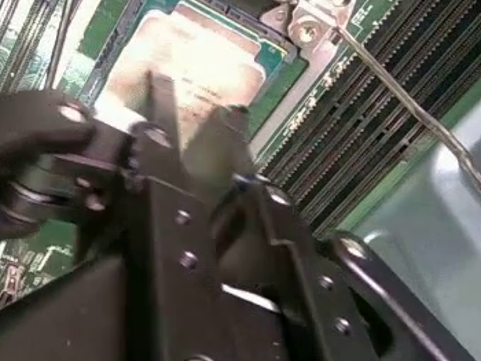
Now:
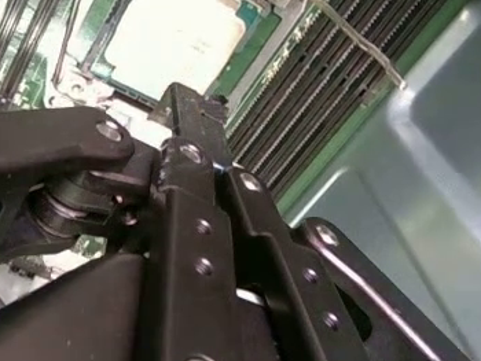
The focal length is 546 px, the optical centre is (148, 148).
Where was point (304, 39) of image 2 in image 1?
[335, 86]
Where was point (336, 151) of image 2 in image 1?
[368, 210]
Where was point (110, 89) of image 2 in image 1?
hidden
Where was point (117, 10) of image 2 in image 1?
[109, 53]
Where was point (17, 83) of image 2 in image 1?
out of view
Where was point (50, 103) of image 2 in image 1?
hidden
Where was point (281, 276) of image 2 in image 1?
on the gripper
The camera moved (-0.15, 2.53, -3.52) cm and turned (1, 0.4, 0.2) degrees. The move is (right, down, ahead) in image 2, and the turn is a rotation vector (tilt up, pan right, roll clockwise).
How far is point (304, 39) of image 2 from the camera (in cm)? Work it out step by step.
Same point in image 1: (335, 86)
Lens distortion: small
Without the rotation = (335, 86) rotated by (-1, -0.4, -0.2) degrees = (330, 95)
Disparity in y = 95 − 39 = 56 px
Pixels from centre = 95 − 148 = -53 px
Depth = (focal length × move down − pixels from centre × move ahead) / disparity = (546 × 2.53 − (-53) × (-3.52)) / 56 = (1381.38 − 186.56) / 56 = 1194.82 / 56 = 21.3 cm
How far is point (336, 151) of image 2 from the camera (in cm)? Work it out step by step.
Same point in image 1: (368, 210)
Lens distortion: small
Without the rotation = (368, 210) rotated by (-1, -0.4, -0.2) degrees = (364, 219)
Disparity in y = 219 − 151 = 68 px
Pixels from centre = 219 − 148 = 71 px
Depth = (focal length × move down − pixels from centre × move ahead) / disparity = (546 × 2.53 − 71 × (-3.52)) / 68 = (1381.38 − (-249.92)) / 68 = 1631.3 / 68 = 24.0 cm
